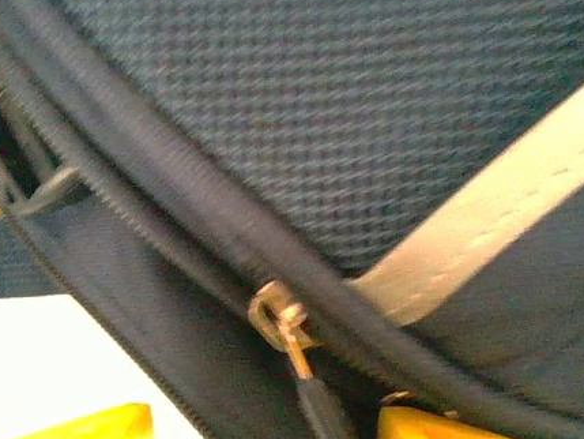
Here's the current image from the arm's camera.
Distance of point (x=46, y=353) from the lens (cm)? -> 15.5 centimetres.
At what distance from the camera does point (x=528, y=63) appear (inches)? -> 2.6 inches or so.
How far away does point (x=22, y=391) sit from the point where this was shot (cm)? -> 15.5 centimetres, roughly.
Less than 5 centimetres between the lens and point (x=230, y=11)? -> No.
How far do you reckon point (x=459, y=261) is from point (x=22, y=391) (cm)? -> Around 14.1 centimetres.
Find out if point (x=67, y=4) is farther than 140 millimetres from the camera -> No.
